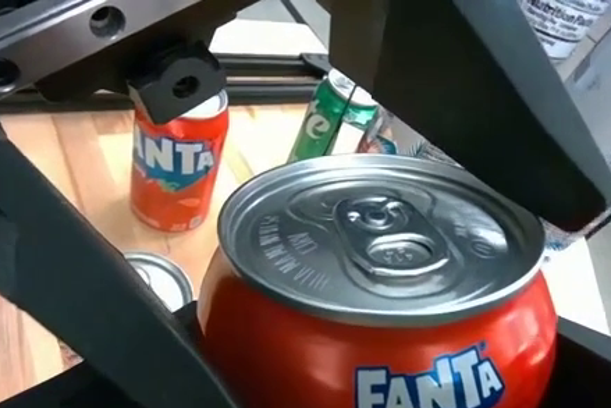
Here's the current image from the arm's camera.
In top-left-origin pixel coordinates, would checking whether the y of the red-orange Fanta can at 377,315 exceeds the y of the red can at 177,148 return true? yes
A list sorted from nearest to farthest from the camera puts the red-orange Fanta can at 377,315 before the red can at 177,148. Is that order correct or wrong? correct
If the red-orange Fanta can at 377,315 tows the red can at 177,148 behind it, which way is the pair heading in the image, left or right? right
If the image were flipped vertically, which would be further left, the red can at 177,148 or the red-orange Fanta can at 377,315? the red can
